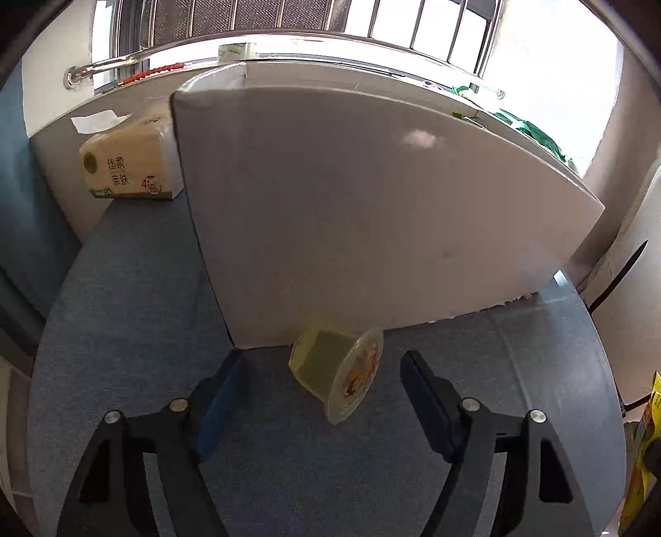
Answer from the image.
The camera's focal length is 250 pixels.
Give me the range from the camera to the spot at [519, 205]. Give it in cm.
About 7.8 centimetres from the camera.

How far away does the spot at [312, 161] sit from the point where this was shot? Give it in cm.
Somewhere near 5.4 centimetres.

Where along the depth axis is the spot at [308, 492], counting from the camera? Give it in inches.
3.4 inches or so.

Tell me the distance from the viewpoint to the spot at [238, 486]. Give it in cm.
About 8.3 centimetres.

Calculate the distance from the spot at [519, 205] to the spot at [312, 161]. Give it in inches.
Around 3.4 inches.

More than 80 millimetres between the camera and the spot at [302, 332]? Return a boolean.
true

